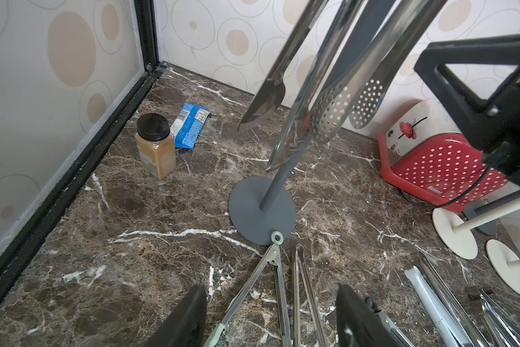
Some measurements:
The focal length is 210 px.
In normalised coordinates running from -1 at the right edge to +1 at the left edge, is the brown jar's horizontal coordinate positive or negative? positive
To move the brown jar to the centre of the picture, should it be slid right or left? right
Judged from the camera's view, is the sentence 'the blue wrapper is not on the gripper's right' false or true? true
